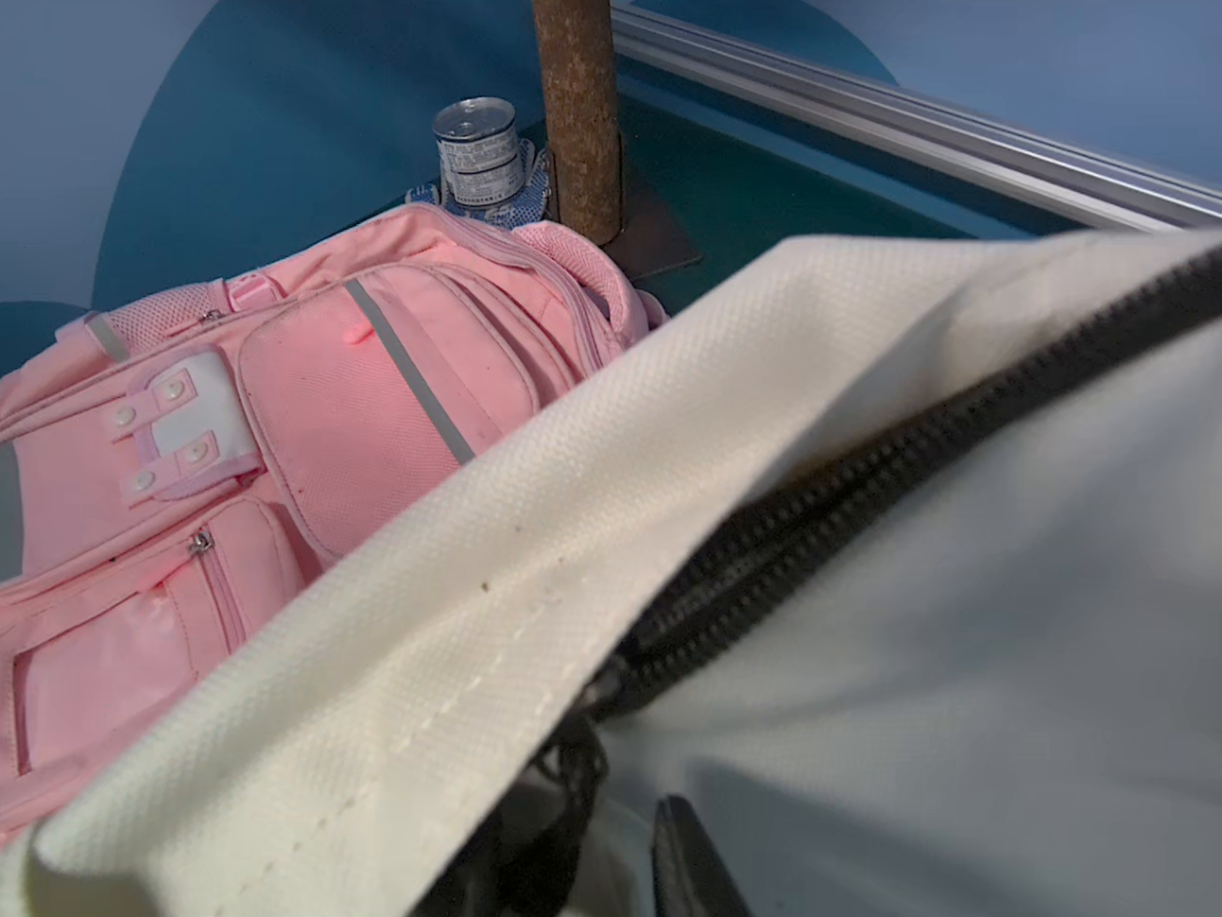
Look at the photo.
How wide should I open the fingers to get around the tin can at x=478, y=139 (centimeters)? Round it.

Around 7 cm

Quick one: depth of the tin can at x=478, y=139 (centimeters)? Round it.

Around 57 cm

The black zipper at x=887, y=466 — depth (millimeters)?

Around 97 mm

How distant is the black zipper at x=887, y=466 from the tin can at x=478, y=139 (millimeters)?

Around 566 mm

